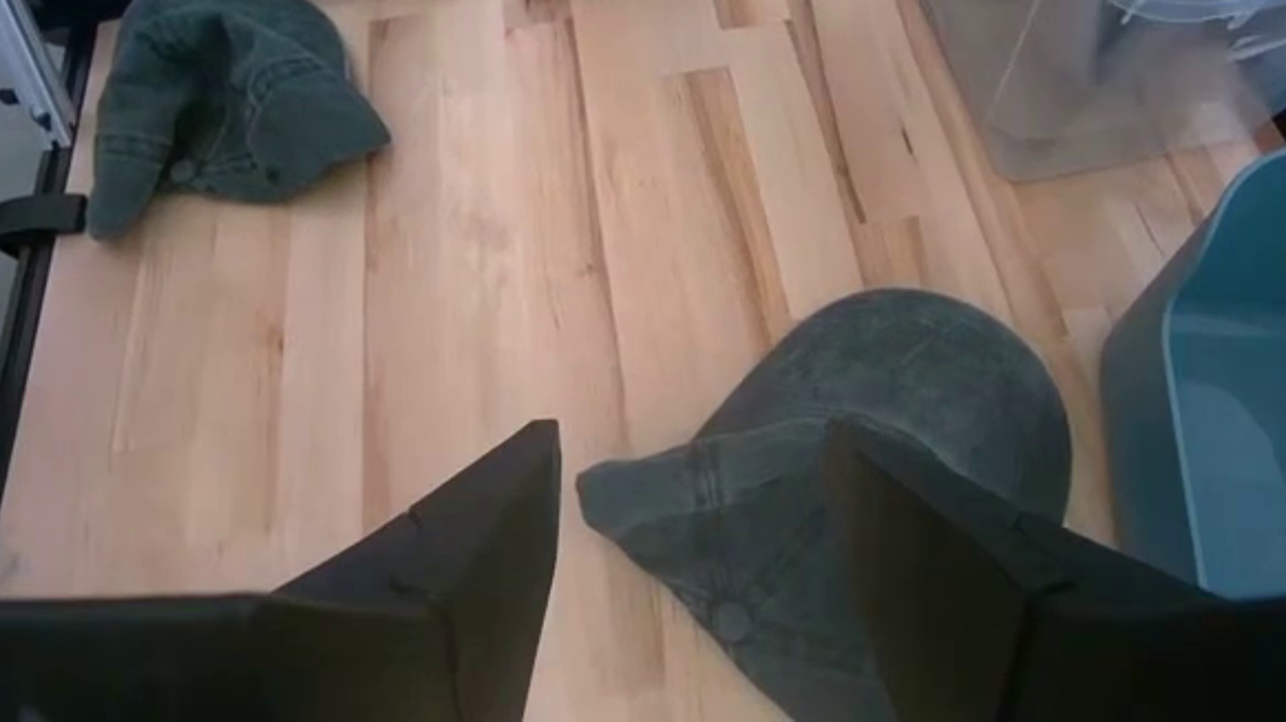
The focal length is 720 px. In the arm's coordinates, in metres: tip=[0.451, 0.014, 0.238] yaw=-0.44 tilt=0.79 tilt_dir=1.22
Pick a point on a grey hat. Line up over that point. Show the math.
Grey hat: pixel (898, 361)
Going straight down, the gripper lands at: (704, 585)
Gap right in the picture ≈ 0.093 m
Gap up in the picture ≈ 0.096 m
Picture right, in the arm's axes = (cos(yaw), sin(yaw)) = (cos(-0.44), sin(-0.44)) = (0.905, -0.426)
Picture up, in the arm's axes = (-sin(yaw), cos(yaw)) = (0.426, 0.905)
Move = gap right · picture right + gap up · picture up = 0.093 · (0.905, -0.426) + 0.096 · (0.426, 0.905) = (0.125, 0.047) m
Goal = tip + move = (0.451, 0.014) + (0.125, 0.047) = (0.576, 0.061) m
Distance to move = √(0.125² + 0.047²) = 0.134 m
Lined up to begin with (within 0.02 m)? 0.134 ≥ 0.02, so no
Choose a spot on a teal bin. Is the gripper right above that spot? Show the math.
Teal bin: pixel (1223, 354)
Going straight down, the gripper lands at: (704, 585)
Gap right in the picture ≈ 0.262 m
Gap up in the picture ≈ 0.107 m
Picture right, in the arm's axes = (cos(yaw), sin(yaw)) = (cos(-0.44), sin(-0.44)) = (0.905, -0.426)
Picture up, in the arm's axes = (-sin(yaw), cos(yaw)) = (0.426, 0.905)
Move = gap right · picture right + gap up · picture up = 0.262 · (0.905, -0.426) + 0.107 · (0.426, 0.905) = (0.283, -0.015) m
Goal = tip + move = (0.451, 0.014) + (0.283, -0.015) = (0.734, -0.001) m
Distance to move = √(0.283² + (-0.015)²) = 0.283 m
Lined up (within 0.02 m)? 0.283 ≥ 0.02, so no
